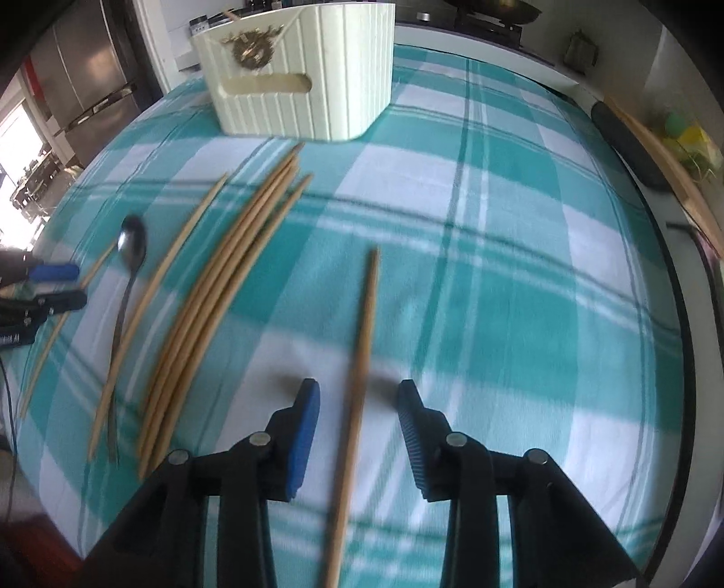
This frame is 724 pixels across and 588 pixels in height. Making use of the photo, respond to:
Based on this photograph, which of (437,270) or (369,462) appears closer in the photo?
(369,462)

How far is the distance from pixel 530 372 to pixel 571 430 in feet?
0.154

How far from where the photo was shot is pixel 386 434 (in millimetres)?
119

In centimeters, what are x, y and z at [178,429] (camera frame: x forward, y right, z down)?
(11.8, -9.7, 6.4)

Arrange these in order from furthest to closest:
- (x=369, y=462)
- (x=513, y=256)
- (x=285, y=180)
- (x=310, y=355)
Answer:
(x=285, y=180)
(x=513, y=256)
(x=310, y=355)
(x=369, y=462)

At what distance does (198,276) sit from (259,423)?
10.0 centimetres

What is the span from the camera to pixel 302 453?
0.266 feet

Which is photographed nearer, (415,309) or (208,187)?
(415,309)

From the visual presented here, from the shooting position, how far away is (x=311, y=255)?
0.159 m

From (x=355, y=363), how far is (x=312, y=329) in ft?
0.094

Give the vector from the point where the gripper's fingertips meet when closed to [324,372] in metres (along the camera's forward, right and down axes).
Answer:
(0.003, -0.017, -0.007)

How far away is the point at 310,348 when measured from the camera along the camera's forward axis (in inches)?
5.39

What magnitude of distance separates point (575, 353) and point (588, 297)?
47 mm

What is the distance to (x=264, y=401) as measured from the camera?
126 mm

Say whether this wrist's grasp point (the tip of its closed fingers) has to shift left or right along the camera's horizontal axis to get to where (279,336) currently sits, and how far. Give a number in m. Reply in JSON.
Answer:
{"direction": "left", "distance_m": 0.041}

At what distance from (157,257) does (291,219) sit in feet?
0.351

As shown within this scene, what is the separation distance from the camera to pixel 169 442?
11.5cm

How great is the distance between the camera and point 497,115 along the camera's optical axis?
0.244m

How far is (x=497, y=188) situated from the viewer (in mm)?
184

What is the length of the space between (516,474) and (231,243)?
188mm

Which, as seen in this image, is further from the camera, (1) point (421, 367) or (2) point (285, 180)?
(2) point (285, 180)

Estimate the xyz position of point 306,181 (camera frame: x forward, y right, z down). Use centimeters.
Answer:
(18.7, -3.8, -9.6)

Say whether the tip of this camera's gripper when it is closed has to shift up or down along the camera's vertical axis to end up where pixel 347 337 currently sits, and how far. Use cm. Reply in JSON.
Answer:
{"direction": "up", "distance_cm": 2.4}

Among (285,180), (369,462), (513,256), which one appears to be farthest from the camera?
(285,180)

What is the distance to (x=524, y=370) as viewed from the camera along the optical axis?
0.128 meters

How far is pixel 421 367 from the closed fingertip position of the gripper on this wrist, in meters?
0.032

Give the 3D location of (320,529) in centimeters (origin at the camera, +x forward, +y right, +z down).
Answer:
(10.0, -1.7, 10.2)
